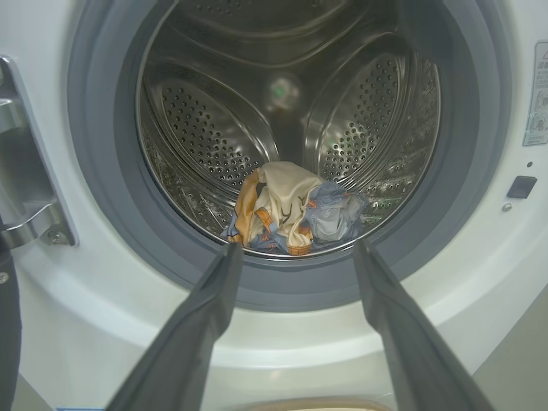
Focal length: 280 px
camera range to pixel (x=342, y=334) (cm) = 32.3
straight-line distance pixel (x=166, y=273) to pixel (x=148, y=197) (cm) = 7.1
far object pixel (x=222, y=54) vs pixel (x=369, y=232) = pixel (x=222, y=54)
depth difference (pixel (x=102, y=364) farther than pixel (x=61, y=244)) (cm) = 8.1
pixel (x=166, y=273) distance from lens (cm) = 26.5
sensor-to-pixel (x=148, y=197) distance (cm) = 25.3
